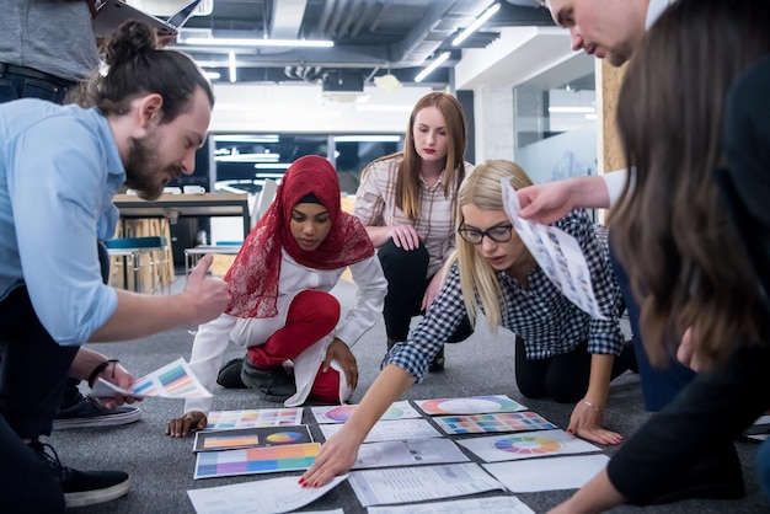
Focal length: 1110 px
Guess the length of the rolled-up shirt sleeve seen at (63, 229). Measure in feet. Just the number. 1.2
Guess the length of the color palette card seen at (527, 445). Measure in feet. Just the number. 1.0
What's the distance to the red trousers seen at (301, 337) from the camera position, in feet? Just the number. 9.7
What's the distance to the rolled-up shirt sleeve seen at (63, 229) from the camera position, in feet? Just the number. 6.0
